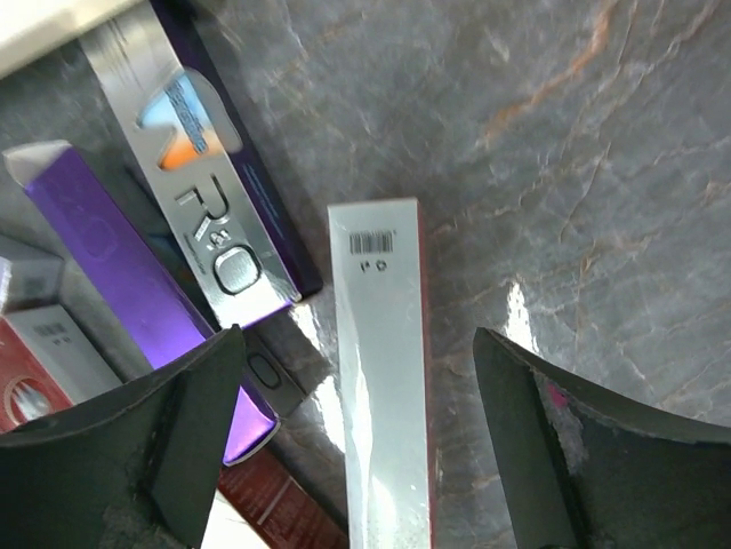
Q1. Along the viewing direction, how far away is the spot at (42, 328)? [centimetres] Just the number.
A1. 27.0

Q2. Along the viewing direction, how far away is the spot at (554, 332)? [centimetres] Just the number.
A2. 23.8

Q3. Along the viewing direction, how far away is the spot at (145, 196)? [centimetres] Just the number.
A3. 27.9

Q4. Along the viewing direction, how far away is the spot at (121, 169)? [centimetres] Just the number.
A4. 28.1

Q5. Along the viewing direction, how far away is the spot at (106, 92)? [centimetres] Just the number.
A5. 23.5

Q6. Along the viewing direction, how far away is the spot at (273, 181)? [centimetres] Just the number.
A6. 26.4

